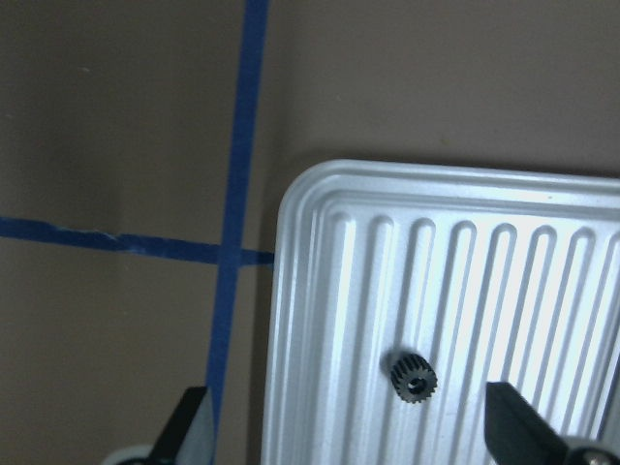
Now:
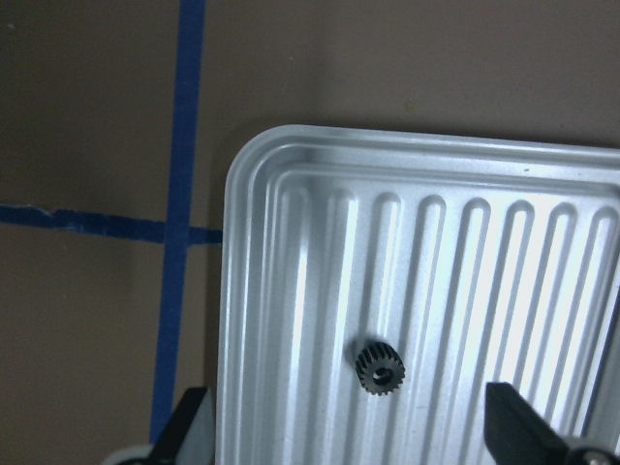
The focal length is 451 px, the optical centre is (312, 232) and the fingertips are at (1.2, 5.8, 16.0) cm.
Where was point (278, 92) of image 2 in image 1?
[327, 129]
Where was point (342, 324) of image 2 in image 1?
[379, 337]
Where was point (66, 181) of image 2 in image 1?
[130, 208]
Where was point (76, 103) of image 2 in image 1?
[143, 137]
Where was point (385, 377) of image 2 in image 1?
[418, 386]
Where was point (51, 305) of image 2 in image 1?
[112, 321]
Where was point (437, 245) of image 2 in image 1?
[467, 265]
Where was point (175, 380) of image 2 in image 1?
[224, 389]
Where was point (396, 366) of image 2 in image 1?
[430, 377]
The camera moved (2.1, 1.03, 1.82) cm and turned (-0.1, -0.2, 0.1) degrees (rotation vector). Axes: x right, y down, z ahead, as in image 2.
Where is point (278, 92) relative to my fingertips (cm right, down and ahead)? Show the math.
In image 1: (327, 129)
Lens distortion: small
With the camera's turn undone = (327, 129) rotated by (0.1, 0.2, -0.1) degrees = (328, 128)
Shift in x = 328 - 278 = 50 px
Pixels from centre = 328 - 312 = 16 px
Depth = (focal length * move right - pixels from centre * move ahead) / shift = (451 * 2.1 - 16 * 1.82) / 50 = (947.1 - 29.12) / 50 = 917.98 / 50 = 18.4 cm
Right of the camera = (x - centre x) * depth / focal length = (278 - 312) * 18.4 / 451 = -1.4 cm
Down from the camera = (y - centre y) * depth / focal length = (92 - 232) * 18.4 / 451 = -5.7 cm
Offset = (right, down, depth) - fingertips = (-1.4, -5.7, 18.4) - (1.2, 5.8, 16.0) = (-2.6, -11.5, 2.4) cm
Between the fingers? no
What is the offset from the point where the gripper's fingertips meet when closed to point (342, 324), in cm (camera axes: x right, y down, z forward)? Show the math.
In image 1: (379, 337)
Lens distortion: small
With the camera's turn undone = (379, 337) rotated by (0.1, 0.2, -0.1) degrees = (381, 336)
Shift in x = 381 - 342 = 39 px
Pixels from centre = 381 - 312 = 69 px
Depth = (focal length * move right - pixels from centre * move ahead) / shift = (451 * 2.1 - 69 * 1.82) / 39 = (947.1 - 125.58) / 39 = 821.52 / 39 = 21.1 cm
Right of the camera = (x - centre x) * depth / focal length = (342 - 312) * 21.1 / 451 = 1.4 cm
Down from the camera = (y - centre y) * depth / focal length = (324 - 232) * 21.1 / 451 = 4.3 cm
Offset = (right, down, depth) - fingertips = (1.4, 4.3, 21.1) - (1.2, 5.8, 16.0) = (0.2, -1.5, 5.1) cm
Between the fingers? no
